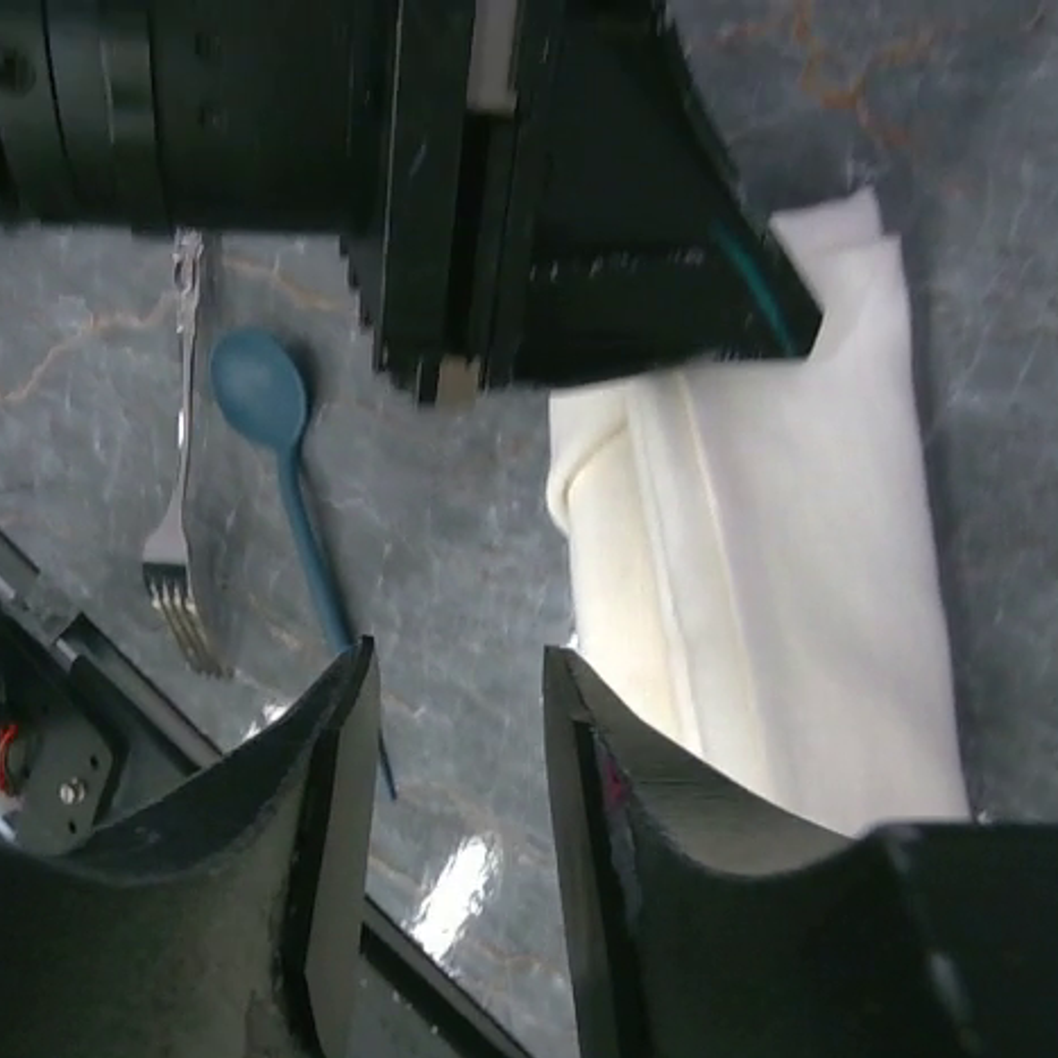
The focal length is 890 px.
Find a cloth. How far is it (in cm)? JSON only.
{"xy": [739, 508], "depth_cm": 19.9}
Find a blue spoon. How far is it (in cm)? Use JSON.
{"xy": [261, 395], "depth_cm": 31.7}
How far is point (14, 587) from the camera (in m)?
0.43
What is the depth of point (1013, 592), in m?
0.21
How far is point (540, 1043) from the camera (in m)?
0.30
